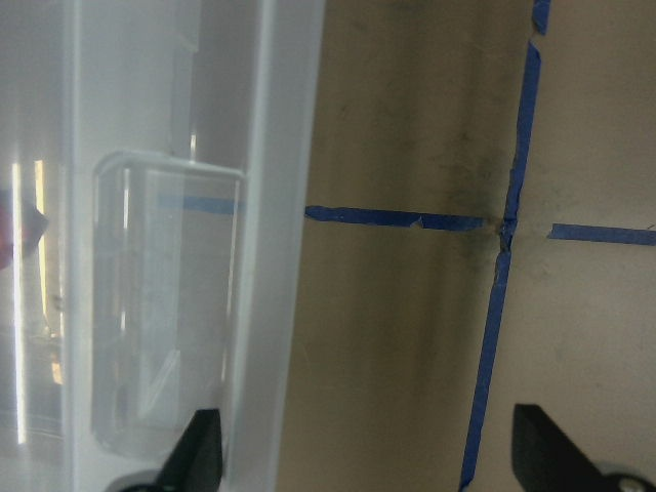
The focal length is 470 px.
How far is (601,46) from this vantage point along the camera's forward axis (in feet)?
0.95

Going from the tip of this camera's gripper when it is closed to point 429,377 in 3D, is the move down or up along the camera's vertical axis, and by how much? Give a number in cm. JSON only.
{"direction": "down", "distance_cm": 3.5}

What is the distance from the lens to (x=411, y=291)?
1.053 feet

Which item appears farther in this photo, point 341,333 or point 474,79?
point 341,333

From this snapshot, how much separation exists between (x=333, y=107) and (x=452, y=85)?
75 millimetres

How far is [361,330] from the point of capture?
12.83 inches

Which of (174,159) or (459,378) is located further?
(459,378)

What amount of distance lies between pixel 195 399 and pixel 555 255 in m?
0.26

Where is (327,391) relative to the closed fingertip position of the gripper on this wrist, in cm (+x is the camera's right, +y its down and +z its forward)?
(-1.6, 4.5, 17.5)

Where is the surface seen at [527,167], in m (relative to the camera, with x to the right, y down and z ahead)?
(0.124, -0.048, 0.305)

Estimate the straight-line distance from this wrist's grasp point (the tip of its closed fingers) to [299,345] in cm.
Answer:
17.2

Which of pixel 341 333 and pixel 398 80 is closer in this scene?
pixel 398 80

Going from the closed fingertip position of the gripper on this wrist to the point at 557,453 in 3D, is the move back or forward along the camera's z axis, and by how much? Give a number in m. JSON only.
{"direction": "back", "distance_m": 0.043}

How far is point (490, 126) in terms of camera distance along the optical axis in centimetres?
29.9

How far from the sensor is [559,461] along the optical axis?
4.54 inches

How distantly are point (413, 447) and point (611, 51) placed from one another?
0.30 metres

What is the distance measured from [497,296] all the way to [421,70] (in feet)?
0.52

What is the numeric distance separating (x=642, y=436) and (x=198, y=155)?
0.37 meters

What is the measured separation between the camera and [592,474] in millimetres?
110

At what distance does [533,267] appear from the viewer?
1.047ft

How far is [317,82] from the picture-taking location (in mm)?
292

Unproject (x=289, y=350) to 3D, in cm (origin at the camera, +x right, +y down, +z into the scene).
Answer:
(-3.1, 7.4, 32.7)

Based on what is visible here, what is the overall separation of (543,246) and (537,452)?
0.21 meters

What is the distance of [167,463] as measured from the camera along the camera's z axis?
114 mm

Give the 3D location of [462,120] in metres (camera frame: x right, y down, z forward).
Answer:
(0.081, -0.077, 0.298)
